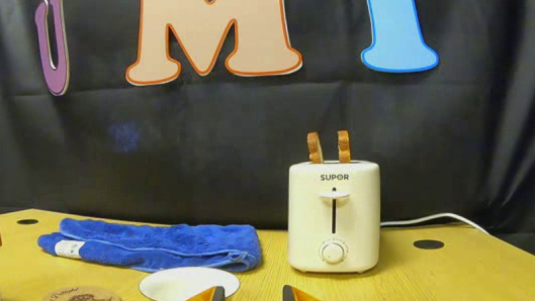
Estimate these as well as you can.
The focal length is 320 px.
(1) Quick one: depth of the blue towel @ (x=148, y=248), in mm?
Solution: It's roughly 467 mm from the lens.
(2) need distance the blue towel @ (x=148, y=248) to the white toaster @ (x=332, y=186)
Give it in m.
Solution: Roughly 0.304 m in a straight line.
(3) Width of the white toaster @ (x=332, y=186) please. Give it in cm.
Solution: Best guess: 12.4 cm.
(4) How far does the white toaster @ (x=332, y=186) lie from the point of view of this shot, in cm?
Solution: Roughly 40.4 cm from the viewpoint.
